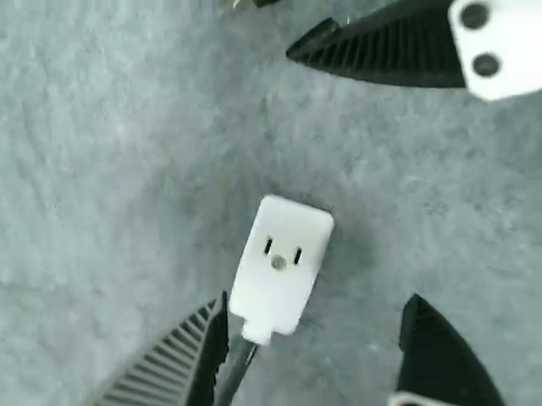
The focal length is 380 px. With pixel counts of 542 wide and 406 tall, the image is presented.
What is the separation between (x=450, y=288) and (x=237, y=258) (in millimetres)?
87

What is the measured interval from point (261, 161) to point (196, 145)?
0.097 ft

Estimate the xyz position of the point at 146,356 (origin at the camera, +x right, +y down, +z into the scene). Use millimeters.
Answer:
(-27, 34, 85)

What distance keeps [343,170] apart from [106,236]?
11.2 cm

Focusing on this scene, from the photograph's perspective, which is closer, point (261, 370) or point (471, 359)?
point (471, 359)

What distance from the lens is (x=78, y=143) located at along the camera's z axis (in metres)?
0.17

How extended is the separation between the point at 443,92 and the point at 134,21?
5.02 inches

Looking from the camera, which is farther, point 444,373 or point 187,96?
point 187,96

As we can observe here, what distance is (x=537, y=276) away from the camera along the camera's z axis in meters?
0.14

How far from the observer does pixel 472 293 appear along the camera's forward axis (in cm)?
14.8

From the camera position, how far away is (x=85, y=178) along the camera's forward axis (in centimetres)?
17.7

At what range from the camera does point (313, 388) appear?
16.7 cm

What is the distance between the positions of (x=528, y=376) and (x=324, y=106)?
132mm

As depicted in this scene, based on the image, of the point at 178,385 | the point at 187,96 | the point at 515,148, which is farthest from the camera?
the point at 187,96

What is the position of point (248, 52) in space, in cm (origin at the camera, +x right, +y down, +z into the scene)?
(-0.8, -6.0, 15.3)

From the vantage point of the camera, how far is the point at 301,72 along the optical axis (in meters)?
0.15

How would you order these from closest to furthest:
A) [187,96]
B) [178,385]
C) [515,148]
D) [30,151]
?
[178,385]
[515,148]
[187,96]
[30,151]

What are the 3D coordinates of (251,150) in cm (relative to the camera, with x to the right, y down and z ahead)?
(-0.7, -2.2, 15.8)

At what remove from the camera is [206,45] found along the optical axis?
15.6 centimetres

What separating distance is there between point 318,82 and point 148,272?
4.42 inches

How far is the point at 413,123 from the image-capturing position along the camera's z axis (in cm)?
14.4

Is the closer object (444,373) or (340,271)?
(444,373)

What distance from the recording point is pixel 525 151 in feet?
0.45
